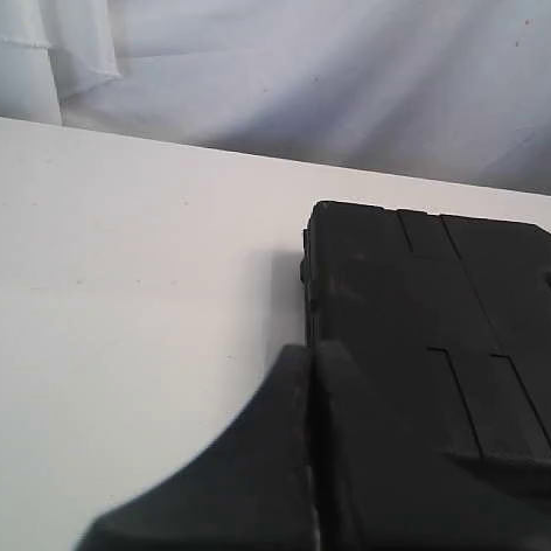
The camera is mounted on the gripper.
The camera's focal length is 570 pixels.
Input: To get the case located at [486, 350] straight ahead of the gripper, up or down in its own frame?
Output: down
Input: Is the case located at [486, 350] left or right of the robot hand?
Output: right
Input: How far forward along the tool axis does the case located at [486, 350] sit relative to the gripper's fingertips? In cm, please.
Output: 19.8
